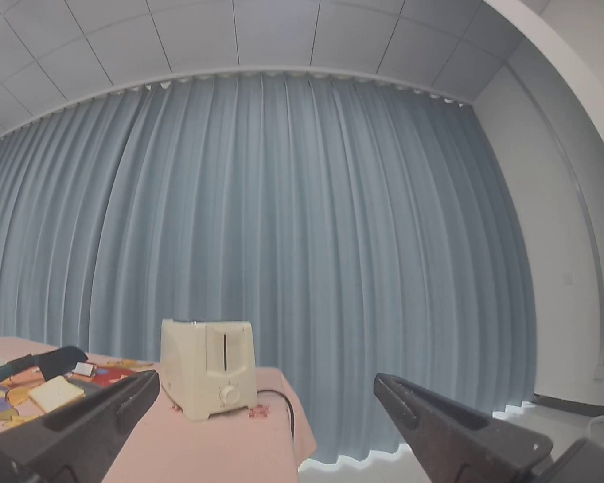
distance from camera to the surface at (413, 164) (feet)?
About 5.3 feet
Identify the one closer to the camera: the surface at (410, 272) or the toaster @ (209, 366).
The toaster @ (209, 366)
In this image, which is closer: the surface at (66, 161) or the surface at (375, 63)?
The surface at (66, 161)
